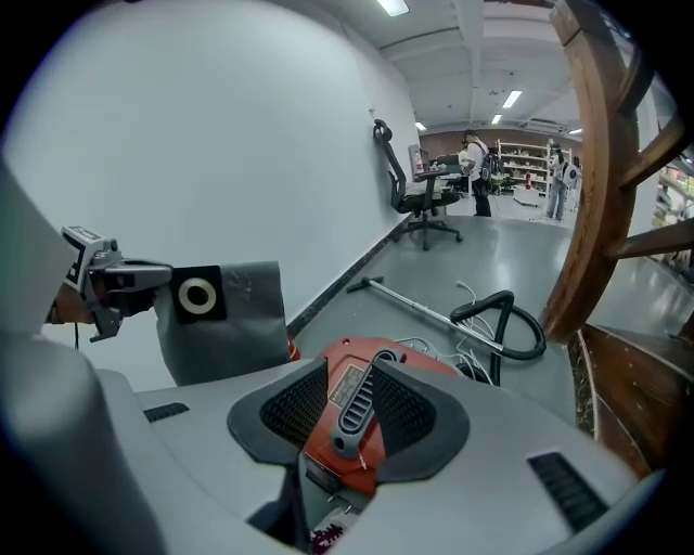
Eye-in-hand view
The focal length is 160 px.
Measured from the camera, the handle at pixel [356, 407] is 14.1 cm away.
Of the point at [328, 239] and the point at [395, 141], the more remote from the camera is the point at [395, 141].
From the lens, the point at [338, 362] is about 22.5 cm away.
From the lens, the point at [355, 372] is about 20.7 cm away.
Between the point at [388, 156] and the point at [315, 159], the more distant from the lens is the point at [388, 156].
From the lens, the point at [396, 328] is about 75.1 cm away.
